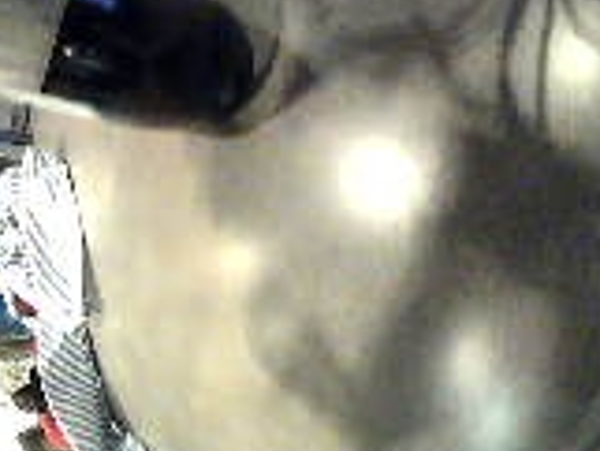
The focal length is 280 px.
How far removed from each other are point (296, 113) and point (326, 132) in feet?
0.039

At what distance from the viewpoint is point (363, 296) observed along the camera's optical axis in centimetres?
7.0

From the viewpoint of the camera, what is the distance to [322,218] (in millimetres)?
74

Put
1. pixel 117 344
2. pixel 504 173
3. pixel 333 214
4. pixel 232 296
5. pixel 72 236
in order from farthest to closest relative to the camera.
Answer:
1. pixel 72 236
2. pixel 117 344
3. pixel 232 296
4. pixel 333 214
5. pixel 504 173

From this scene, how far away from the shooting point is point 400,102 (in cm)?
5.9

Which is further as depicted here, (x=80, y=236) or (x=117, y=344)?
(x=80, y=236)

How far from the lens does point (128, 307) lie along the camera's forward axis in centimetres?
16.1

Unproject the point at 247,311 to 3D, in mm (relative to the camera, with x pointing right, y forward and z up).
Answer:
(-18, 95, -30)

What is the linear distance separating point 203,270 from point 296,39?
8.9 centimetres

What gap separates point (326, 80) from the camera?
6.9 cm

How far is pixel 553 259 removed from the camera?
0.044 metres

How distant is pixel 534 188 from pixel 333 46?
2.43 inches

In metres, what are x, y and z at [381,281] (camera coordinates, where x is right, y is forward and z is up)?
(0.020, 0.067, -0.014)

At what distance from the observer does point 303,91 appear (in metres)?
0.073

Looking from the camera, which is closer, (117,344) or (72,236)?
(117,344)

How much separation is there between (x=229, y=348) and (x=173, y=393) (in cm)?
7.5

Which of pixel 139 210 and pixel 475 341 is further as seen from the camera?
pixel 139 210

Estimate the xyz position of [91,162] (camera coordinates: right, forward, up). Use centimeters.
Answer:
(-17.3, 19.4, 4.4)

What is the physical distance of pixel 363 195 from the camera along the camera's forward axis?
6.7 centimetres

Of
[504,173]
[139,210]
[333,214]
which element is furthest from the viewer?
[139,210]

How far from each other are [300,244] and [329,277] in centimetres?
1.3

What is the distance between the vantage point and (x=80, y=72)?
0.138ft

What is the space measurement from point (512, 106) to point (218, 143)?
0.091 m
